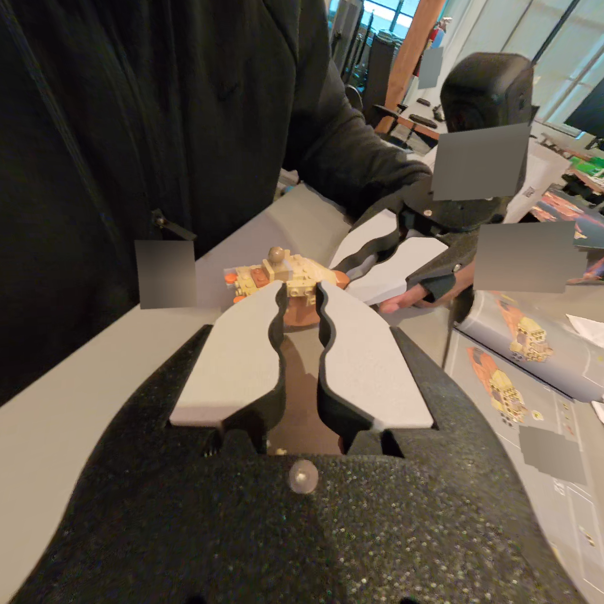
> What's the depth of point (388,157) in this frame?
0.315 m
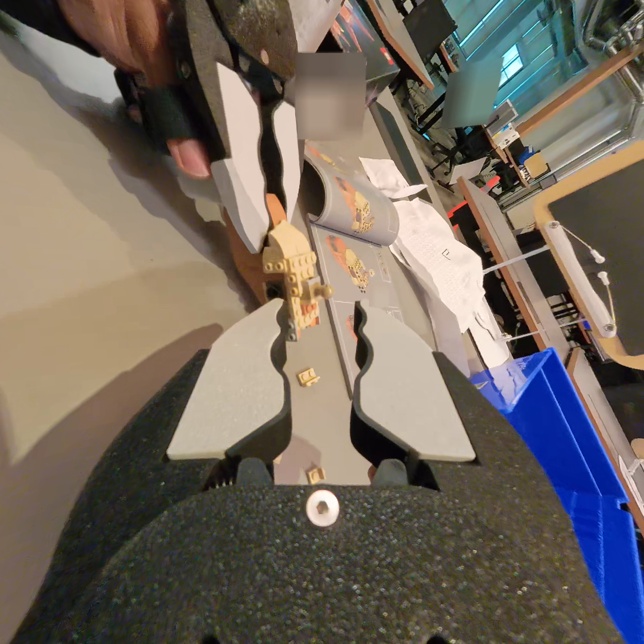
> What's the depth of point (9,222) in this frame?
0.135 m
